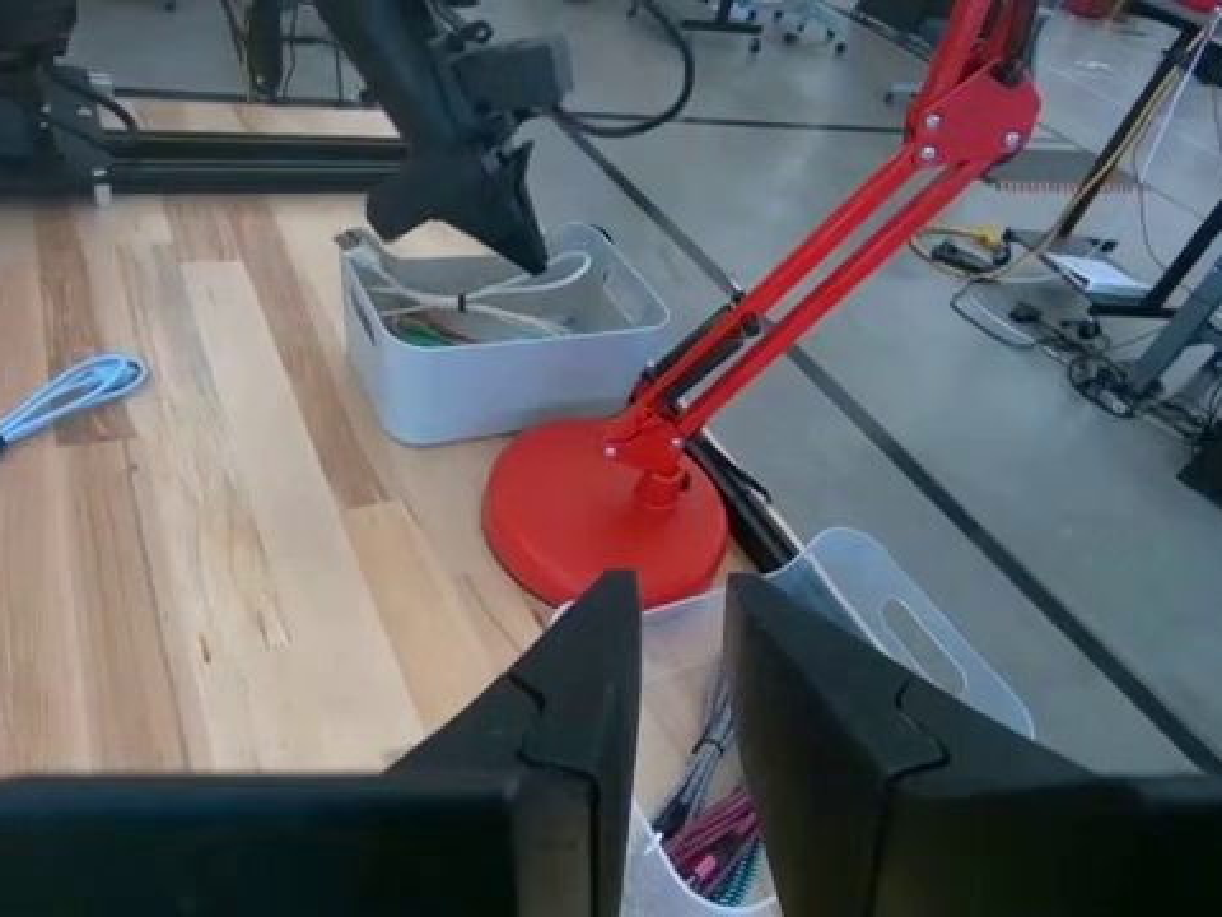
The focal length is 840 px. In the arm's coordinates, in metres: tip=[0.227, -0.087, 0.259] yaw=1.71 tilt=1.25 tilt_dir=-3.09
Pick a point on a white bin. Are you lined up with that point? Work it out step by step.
White bin: pixel (477, 390)
Going straight down, the gripper lands: below the picture
Offset right in the picture ≈ -0.033 m
Offset up in the picture ≈ 0.348 m
Picture right, in the arm's axes = (cos(yaw), sin(yaw)) = (cos(1.71), sin(1.71)) = (-0.139, 0.990)
Picture up, in the arm's axes = (-sin(yaw), cos(yaw)) = (-0.990, -0.139)
Move = offset right · picture right + offset up · picture up = -0.033 · (-0.139, 0.990) + 0.348 · (-0.990, -0.139) = (-0.340, -0.081) m
Goal = tip + move = (0.227, -0.087) + (-0.340, -0.081) = (-0.113, -0.168) m
Distance to move = √((-0.340)² + (-0.081)²) = 0.350 m
Lined up (within 0.02 m)? 0.350 ≥ 0.02, so no
